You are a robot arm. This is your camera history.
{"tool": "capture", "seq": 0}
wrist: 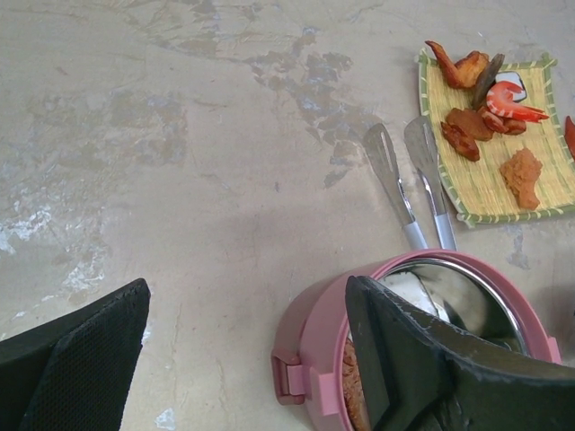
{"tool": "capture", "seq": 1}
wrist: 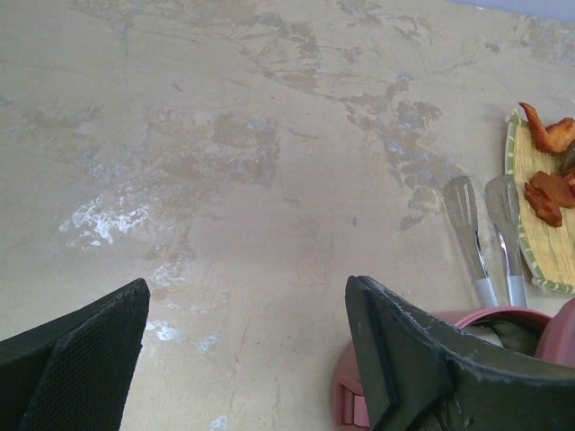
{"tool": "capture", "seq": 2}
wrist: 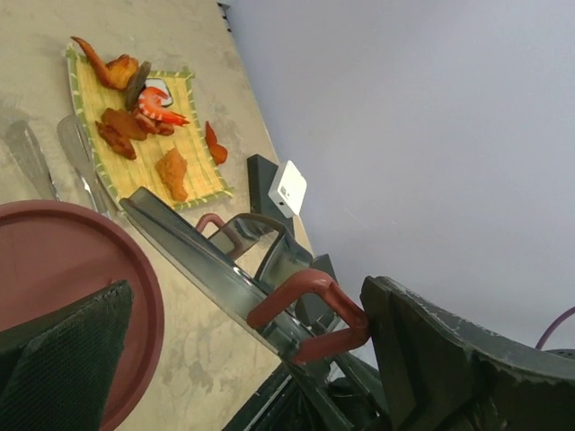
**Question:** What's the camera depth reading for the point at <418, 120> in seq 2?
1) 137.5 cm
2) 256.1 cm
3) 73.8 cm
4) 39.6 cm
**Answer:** 3)

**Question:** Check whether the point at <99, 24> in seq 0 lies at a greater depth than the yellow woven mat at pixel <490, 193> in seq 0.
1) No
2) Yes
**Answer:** 1)

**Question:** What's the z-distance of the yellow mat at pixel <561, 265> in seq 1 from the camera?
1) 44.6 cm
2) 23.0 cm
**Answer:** 1)

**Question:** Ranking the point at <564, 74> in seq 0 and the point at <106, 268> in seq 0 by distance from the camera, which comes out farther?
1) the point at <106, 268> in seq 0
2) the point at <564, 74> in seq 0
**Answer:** 2)

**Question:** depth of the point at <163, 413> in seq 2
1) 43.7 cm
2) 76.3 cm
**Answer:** 1)

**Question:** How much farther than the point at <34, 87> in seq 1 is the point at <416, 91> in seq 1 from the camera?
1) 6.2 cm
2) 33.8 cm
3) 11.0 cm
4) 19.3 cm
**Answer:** 3)

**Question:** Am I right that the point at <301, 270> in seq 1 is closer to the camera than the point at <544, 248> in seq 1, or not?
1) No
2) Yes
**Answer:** 2)

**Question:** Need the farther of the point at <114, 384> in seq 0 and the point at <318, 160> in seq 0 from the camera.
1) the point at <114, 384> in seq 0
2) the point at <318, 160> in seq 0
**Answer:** 2)

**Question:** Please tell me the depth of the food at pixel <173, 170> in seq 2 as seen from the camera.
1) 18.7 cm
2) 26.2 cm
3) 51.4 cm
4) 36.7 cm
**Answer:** 3)

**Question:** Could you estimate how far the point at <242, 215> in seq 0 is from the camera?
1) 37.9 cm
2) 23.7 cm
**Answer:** 1)

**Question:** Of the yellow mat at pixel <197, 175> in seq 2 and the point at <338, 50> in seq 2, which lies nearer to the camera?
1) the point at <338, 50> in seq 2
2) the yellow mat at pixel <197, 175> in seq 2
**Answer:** 2)

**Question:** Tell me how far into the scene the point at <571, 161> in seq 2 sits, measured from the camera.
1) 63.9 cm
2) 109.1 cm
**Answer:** 1)

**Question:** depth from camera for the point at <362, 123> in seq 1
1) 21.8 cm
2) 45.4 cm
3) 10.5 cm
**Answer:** 2)

